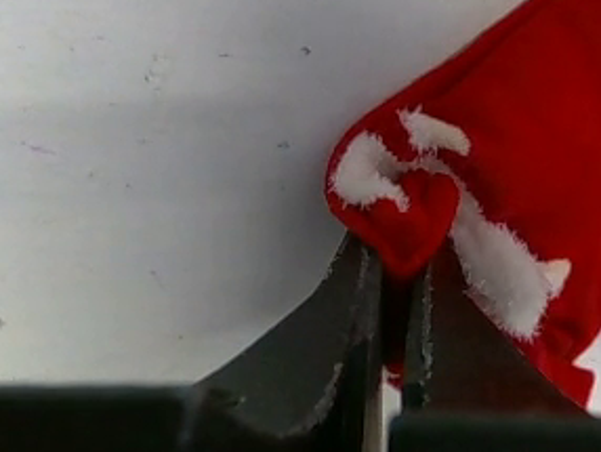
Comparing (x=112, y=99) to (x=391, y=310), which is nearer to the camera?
(x=391, y=310)

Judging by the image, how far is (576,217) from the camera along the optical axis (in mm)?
165

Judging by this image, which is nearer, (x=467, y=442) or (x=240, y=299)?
(x=467, y=442)

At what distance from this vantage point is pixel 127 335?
156 millimetres

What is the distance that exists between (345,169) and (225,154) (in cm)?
2.0

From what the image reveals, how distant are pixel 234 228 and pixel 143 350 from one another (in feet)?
0.094

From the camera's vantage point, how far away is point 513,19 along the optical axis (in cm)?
14.3

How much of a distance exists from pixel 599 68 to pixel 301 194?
0.061 meters

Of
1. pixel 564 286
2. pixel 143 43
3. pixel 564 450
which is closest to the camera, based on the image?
pixel 564 450

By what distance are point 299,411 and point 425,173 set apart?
81mm

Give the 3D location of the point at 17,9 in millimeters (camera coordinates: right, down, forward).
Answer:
(-39, -30, 120)

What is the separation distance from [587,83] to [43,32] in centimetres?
9.4

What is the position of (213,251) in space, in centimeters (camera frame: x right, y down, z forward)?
(-1.5, 0.4, 15.1)

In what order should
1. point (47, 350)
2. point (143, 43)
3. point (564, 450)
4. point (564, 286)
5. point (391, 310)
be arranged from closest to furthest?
point (564, 450) → point (391, 310) → point (143, 43) → point (47, 350) → point (564, 286)

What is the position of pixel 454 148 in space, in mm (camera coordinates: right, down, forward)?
(28, -14, 146)

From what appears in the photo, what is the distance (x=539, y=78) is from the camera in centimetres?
14.6

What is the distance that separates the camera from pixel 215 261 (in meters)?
0.153

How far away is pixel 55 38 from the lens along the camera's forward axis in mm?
124

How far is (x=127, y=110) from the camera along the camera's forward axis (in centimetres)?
13.3

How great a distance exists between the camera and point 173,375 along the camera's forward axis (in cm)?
16.3

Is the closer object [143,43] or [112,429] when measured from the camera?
[112,429]

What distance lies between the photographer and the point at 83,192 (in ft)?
0.454
